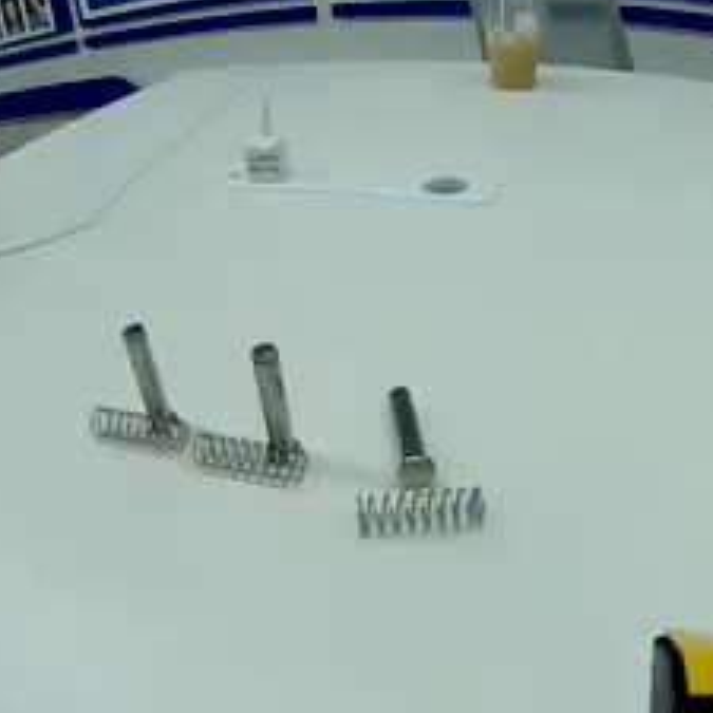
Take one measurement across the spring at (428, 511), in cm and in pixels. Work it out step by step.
Actual size ≈ 5.0 cm
Edges: (358, 515), (482, 508)
Size in pixels = √((482 - 358)² + (515 - 508)²) = 124 px
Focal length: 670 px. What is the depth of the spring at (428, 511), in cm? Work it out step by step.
Depth = focal length · actual size / size in pixels = 670 · 5.0 / 124 = 27.0 cm
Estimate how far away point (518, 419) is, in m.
0.304
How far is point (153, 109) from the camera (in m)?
1.007
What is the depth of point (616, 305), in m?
0.371
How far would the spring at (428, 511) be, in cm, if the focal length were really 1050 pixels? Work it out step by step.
Depth = focal length · actual size / size in pixels = 1050 · 5.0 / 124 = 42.3 cm
